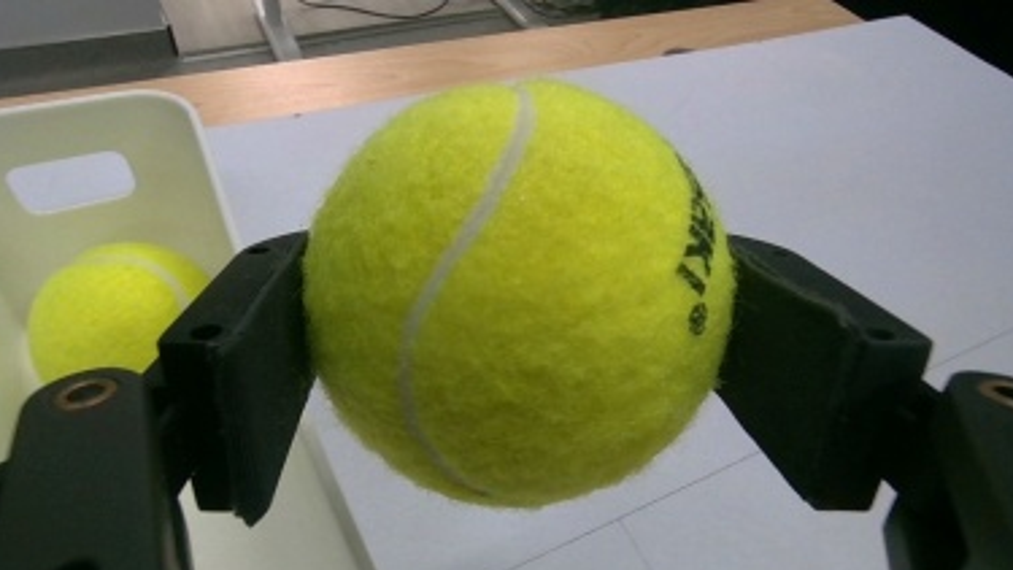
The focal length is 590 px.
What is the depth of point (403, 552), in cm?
21.7
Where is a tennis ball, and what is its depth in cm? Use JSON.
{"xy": [522, 276], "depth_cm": 7.6}
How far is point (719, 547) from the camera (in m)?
0.230
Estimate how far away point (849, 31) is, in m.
0.548
